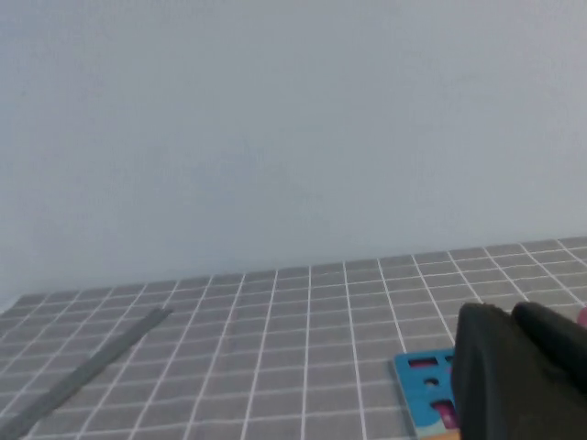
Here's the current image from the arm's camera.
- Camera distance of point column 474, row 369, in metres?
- About 0.103 m.
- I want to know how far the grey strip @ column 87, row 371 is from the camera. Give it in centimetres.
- About 59.2 cm.
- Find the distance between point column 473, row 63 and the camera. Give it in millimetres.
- About 684 mm.
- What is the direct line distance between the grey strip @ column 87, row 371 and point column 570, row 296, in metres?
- About 0.514 m.
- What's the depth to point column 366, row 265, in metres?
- About 0.770 m.
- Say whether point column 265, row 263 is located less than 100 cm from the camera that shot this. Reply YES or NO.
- YES.
